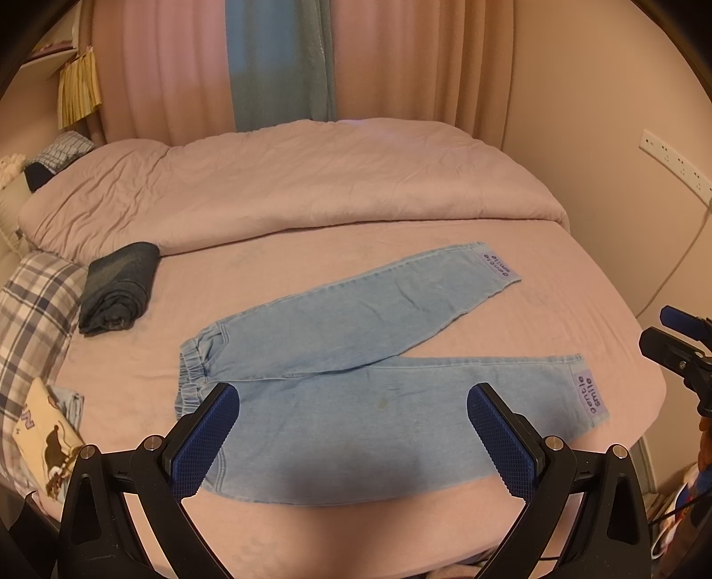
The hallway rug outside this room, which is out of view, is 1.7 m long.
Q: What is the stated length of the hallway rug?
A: 1.7 m
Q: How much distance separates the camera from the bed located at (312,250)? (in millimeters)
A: ~558 millimeters
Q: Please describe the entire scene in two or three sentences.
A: A bed with a pink sheet and a pink duvet stands in a room with pink and blue curtains and a power strip on the right-hand wall. Light blue trousers are spread out across the bed, while a dark rolled garment and a checked pillow lie towards the left. Black gripper parts with blue pads extend into the foreground.
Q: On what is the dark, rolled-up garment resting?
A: On the bed
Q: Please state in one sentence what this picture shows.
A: The picture shows a pair of light blue trousers laid out on a bed with pink bedding, with two black and blue gripper jaws in the foreground.
